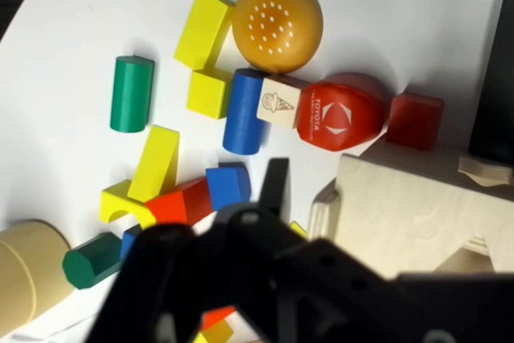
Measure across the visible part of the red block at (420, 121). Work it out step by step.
True size ≈ 3.1 cm
Edge pixels: (390, 115), (439, 126)
Size in pixels = √((439 - 390)² + (126 - 115)²) = 50 px
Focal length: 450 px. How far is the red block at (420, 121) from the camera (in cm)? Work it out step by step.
Depth = focal length × true size / size in pixels = 450 × 3.1 / 50 = 27.9 cm
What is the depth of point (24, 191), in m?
0.467
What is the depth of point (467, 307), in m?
0.088
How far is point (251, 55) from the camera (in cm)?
32.5
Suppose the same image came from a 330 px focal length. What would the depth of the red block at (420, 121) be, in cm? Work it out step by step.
Depth = focal length × true size / size in pixels = 330 × 3.1 / 50 = 20.5 cm
